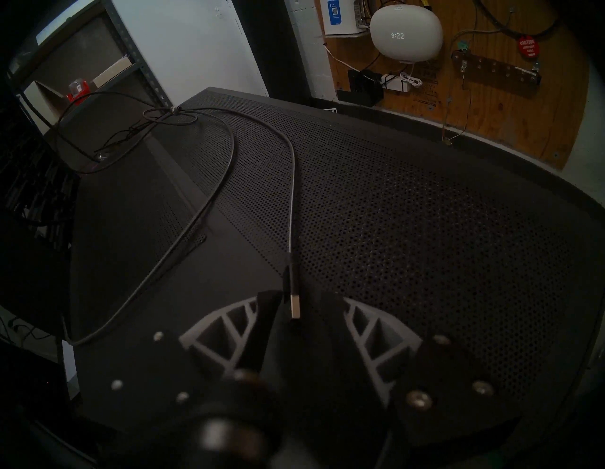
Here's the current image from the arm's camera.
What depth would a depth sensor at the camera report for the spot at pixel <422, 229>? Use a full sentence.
The range from the camera to the spot at pixel <422, 229> is 0.129 metres.
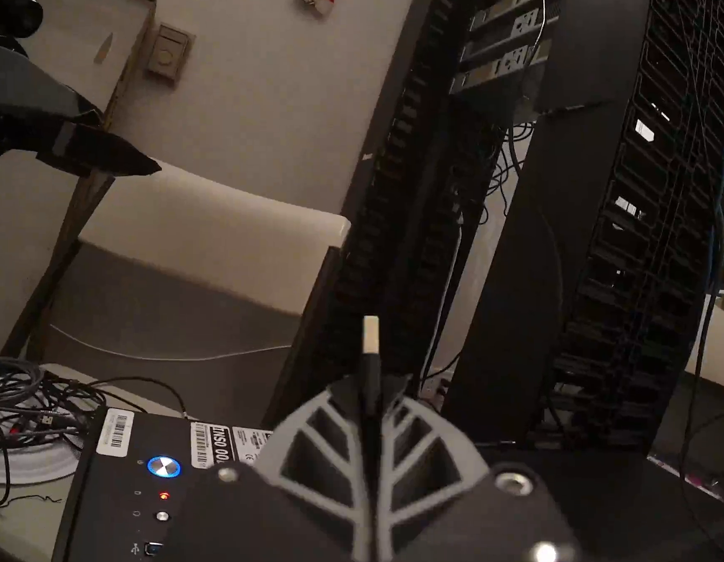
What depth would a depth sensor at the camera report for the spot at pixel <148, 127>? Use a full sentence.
The range from the camera to the spot at pixel <148, 127> is 0.900 metres.
